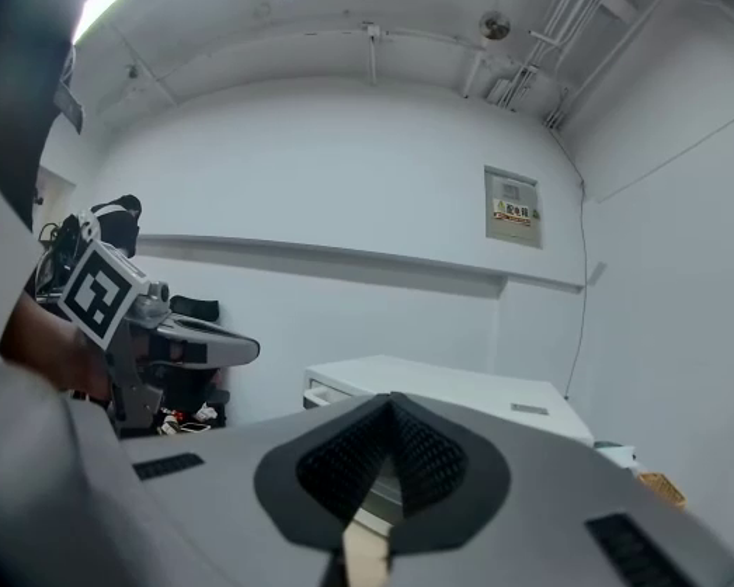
Measure the straight-line distance from the spot at (267, 353) to the oven at (448, 389). No need to be exact.
1.3 meters or so.
The oven at (448, 389): more than 0.2 meters from the lens or not? Return a boolean.
true
Tell me the distance from the viewpoint to the spot at (487, 169). No need to be exact.
I'd estimate 1.2 meters.
I'd like to know the distance between the spot at (309, 278) and the spot at (522, 357). No need to be exact.
About 1.5 meters apart.
Distance of the spot at (479, 149) from the lens? No need to be exact.
Somewhere near 1.2 meters.
